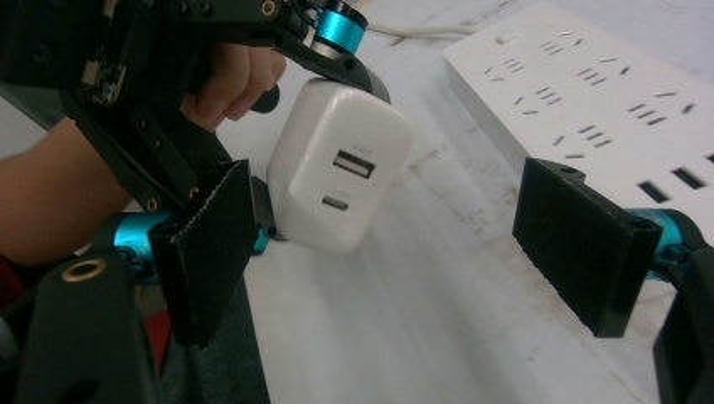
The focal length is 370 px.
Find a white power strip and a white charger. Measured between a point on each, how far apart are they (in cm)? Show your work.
White power strip: pixel (576, 101), depth ≈ 19.6 cm
White charger: pixel (341, 150), depth ≈ 12.5 cm
Offset in the image plane ≈ 13.0 cm
Depth offset = 19.6 - 12.5 = 7.1 cm
Distance = sqrt(offset in the image plane^2 + depth offset^2) = sqrt(13.0^2 + 7.1^2) = 14.8 cm
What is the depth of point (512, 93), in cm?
22.2
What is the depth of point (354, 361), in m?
0.19
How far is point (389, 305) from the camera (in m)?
0.20
